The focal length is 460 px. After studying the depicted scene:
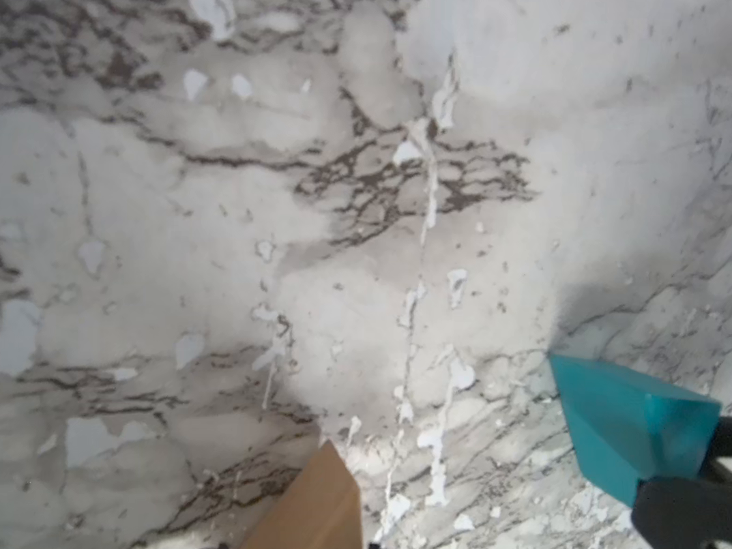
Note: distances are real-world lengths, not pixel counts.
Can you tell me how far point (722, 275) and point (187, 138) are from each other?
8.11 inches

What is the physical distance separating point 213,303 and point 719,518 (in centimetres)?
12.2

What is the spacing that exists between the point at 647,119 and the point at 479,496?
0.118 metres

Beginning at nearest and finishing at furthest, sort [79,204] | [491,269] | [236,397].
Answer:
[79,204] → [236,397] → [491,269]

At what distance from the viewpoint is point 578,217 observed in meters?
0.148

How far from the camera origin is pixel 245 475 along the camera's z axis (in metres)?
0.102

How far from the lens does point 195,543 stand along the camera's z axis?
0.322 ft

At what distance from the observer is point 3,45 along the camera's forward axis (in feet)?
0.210

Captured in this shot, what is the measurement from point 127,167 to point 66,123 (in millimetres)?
11

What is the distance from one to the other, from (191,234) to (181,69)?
2.7 cm

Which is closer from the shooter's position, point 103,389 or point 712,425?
point 103,389

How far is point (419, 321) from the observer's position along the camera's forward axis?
4.83 inches

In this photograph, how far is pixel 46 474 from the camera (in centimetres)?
7.7

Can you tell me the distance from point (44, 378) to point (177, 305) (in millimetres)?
27

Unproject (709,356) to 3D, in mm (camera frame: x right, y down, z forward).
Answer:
(136, 32, 212)

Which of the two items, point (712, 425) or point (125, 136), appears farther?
point (712, 425)

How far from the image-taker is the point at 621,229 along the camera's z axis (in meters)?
0.161

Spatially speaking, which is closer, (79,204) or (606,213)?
(79,204)

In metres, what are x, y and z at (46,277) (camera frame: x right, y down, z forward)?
(-0.056, 0.000, 0.072)

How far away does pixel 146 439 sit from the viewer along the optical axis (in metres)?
0.087

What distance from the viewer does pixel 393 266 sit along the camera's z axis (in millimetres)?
114

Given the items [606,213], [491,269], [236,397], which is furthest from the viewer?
[606,213]

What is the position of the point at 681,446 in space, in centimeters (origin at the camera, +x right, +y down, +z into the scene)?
(8.1, 4.3, 13.5)
